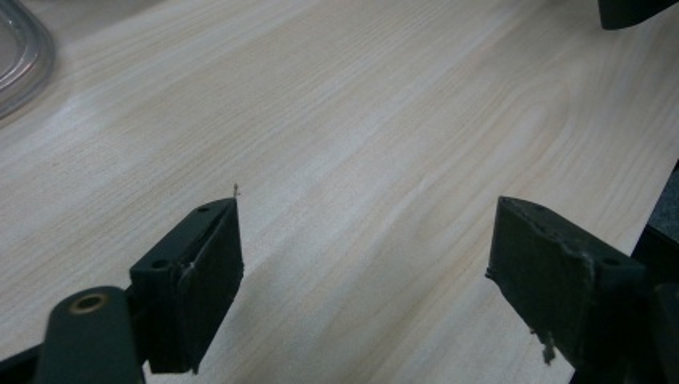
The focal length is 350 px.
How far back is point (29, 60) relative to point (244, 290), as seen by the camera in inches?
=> 1.1 inches
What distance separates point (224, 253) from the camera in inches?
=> 3.2 inches
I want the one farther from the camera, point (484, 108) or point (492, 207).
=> point (484, 108)
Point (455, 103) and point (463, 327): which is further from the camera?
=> point (455, 103)
